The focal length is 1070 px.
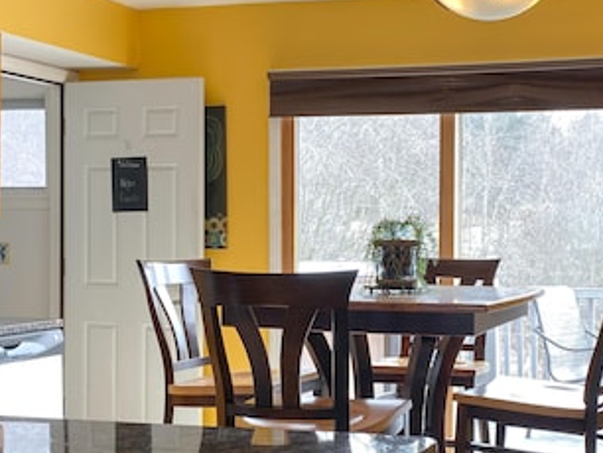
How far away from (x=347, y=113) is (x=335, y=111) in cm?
6

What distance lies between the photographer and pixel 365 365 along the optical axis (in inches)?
143

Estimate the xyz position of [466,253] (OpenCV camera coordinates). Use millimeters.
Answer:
(793, 127, 5119)

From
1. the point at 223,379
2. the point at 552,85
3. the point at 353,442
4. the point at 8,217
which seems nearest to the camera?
the point at 353,442

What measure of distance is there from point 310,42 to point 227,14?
0.46 metres

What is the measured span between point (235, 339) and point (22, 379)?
126 cm

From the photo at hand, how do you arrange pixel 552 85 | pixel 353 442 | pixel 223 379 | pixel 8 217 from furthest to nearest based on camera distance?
pixel 8 217 → pixel 552 85 → pixel 223 379 → pixel 353 442

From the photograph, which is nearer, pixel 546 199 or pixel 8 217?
pixel 546 199

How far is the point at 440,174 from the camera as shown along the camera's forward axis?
512cm

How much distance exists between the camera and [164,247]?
213 inches

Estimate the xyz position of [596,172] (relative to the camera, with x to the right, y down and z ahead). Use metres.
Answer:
(1.36, -0.25, 4.87)

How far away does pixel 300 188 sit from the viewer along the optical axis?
5377mm

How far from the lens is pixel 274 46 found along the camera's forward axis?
5368 millimetres

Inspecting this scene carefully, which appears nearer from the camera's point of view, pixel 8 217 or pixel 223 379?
pixel 223 379

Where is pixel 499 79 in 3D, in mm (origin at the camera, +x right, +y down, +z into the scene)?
(907, -671, 4901)

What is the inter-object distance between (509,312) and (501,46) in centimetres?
211

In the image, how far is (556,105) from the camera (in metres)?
4.80

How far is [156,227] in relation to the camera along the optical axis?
5.42 metres

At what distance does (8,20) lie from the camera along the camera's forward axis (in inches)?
189

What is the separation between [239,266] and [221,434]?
3.94 m

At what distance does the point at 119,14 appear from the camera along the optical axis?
5539mm

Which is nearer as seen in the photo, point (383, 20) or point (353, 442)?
point (353, 442)

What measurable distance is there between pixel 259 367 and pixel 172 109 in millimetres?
2786
